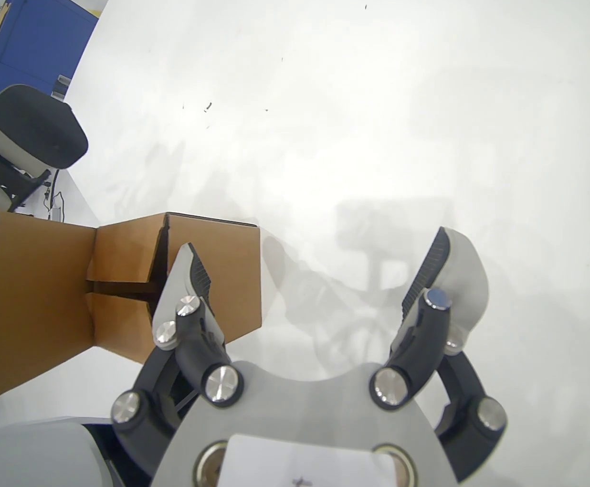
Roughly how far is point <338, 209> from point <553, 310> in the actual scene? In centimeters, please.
approx 12.8 cm
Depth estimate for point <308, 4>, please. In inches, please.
7.2 in, roughly.
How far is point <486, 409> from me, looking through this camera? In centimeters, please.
Close to 6.2 cm.
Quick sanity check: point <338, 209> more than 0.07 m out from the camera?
yes
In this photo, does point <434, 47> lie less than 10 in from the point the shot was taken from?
yes
